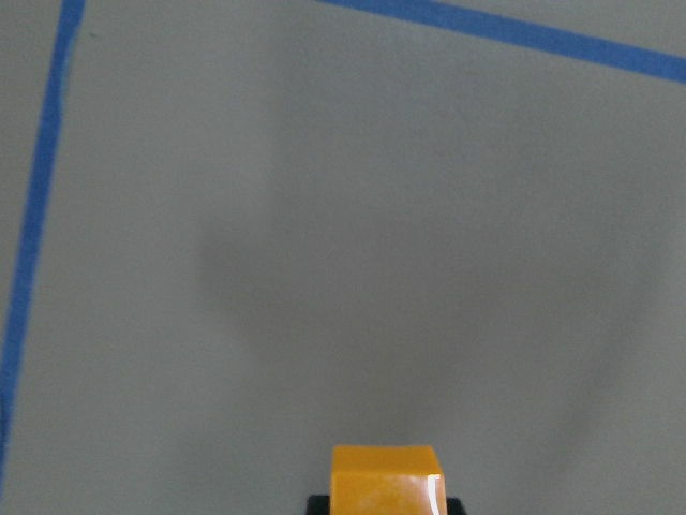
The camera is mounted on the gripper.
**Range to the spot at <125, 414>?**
21.9 centimeters.

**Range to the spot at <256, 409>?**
21.7 centimeters.

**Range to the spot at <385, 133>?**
20.8 centimeters.

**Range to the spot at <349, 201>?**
21.0 centimeters.

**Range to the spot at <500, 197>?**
20.8 centimeters.

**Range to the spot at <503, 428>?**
21.5 centimeters.

